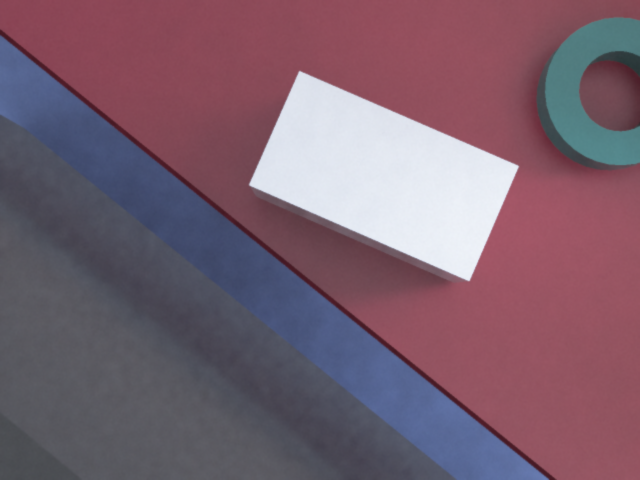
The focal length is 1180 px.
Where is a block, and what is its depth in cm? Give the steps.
Pixel: (382, 179)
Opposite edges: (273, 131), (491, 226)
Apparent size = √((491 − 273)² + (226 − 131)²) = 238 px
Physical size ≈ 8.7 cm
Depth = focal length × physical size / apparent size = 1180 × 8.7 / 238 = 43.1 cm
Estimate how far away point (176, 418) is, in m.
0.358
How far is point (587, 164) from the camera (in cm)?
47.9
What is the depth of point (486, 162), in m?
0.435
